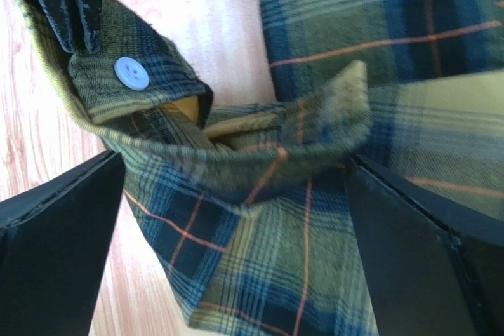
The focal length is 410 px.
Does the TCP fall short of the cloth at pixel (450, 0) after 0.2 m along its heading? nope
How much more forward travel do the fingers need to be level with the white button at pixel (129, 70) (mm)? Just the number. 17
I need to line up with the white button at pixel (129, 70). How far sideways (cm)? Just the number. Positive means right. -3.4
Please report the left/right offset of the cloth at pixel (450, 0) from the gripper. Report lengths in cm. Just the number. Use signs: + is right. +11.3
